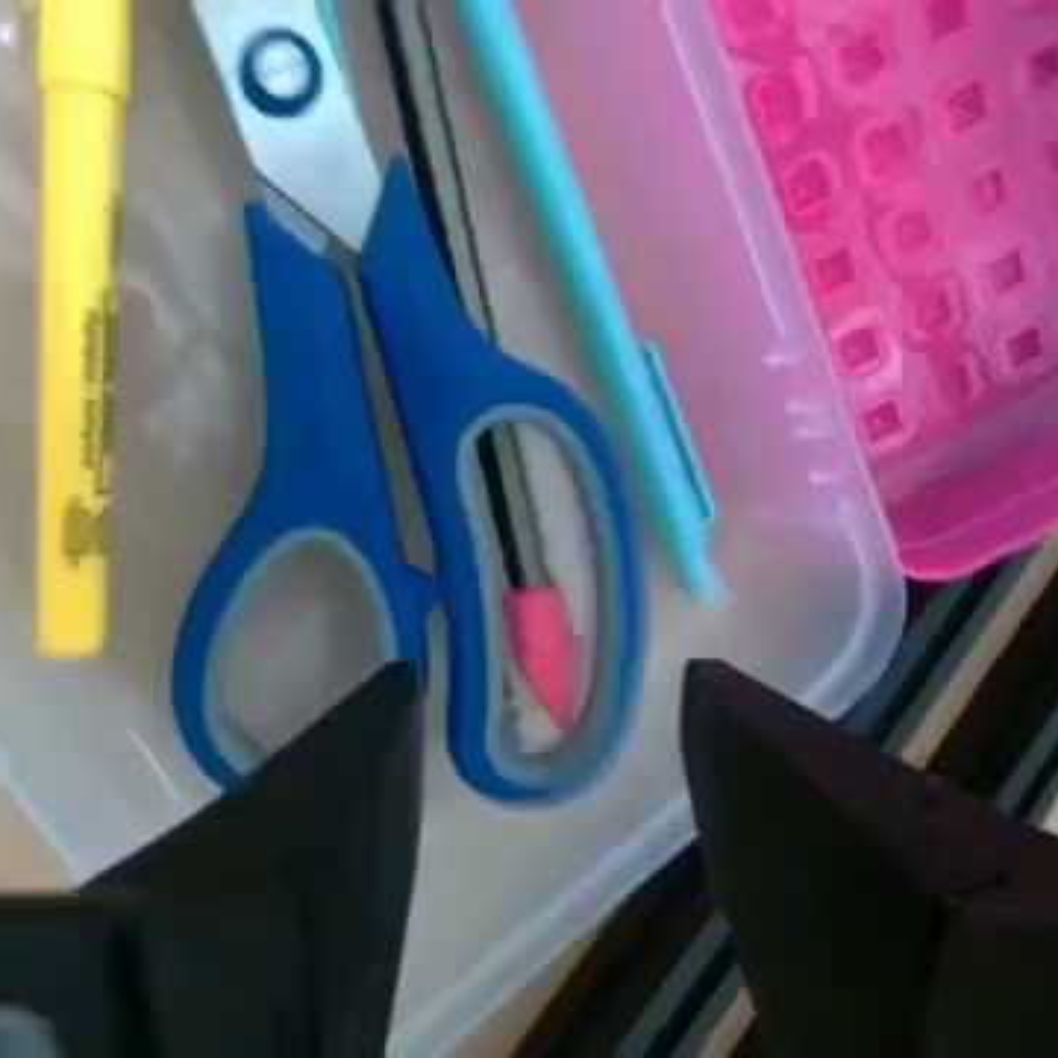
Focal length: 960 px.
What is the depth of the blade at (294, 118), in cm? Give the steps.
Actual span ~ 1.6 cm
Endpoints: (244, 137), (351, 97)
Apparent span = sqrt((351 - 244)**2 + (137 - 97)**2) = 114 px
Depth = focal length * actual span / apparent span = 960 * 1.6 / 114 = 13.5 cm
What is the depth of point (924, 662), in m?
0.204
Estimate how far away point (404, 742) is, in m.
0.086
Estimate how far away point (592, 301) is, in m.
0.156
